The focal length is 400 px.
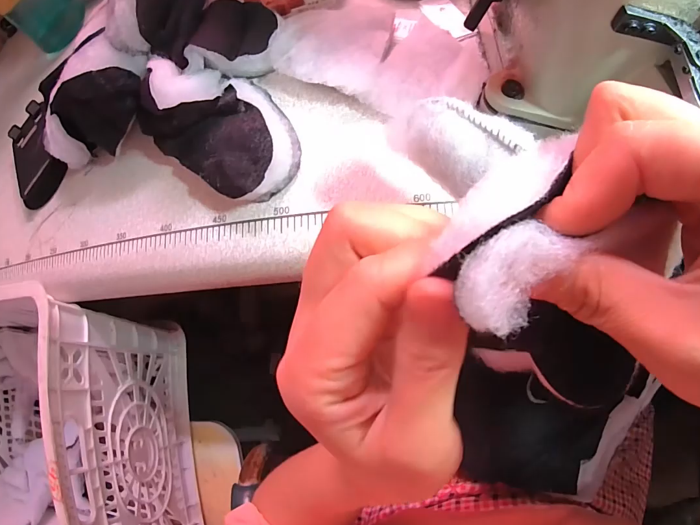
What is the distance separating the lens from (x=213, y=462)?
0.484 metres

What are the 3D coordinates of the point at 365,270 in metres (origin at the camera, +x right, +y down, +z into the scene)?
(0.004, 0.002, 0.101)

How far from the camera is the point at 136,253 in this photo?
0.300 m

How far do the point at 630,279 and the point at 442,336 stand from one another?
5.1cm

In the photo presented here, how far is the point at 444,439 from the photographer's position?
0.345 feet

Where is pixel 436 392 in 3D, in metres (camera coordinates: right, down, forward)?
(0.023, 0.035, 0.101)

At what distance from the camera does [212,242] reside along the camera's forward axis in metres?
0.292

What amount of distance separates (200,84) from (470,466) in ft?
1.291

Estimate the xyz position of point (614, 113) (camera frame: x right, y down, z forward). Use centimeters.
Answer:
(6.7, -4.1, 8.2)

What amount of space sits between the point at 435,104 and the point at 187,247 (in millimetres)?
209

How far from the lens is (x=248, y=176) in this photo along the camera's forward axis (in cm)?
26.4

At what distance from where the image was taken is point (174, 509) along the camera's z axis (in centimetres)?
42.2

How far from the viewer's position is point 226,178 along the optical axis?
10.44 inches

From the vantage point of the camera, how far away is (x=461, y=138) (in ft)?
0.587

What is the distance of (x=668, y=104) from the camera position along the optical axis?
0.074 meters
